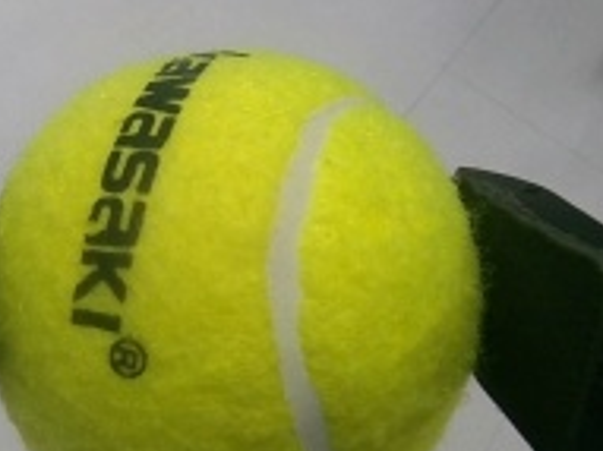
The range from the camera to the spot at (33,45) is 0.274 metres.
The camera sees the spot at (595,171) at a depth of 0.320 metres.
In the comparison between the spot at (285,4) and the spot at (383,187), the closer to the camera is the spot at (383,187).
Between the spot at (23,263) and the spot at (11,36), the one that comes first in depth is the spot at (23,263).
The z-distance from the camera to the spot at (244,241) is 0.077 metres.
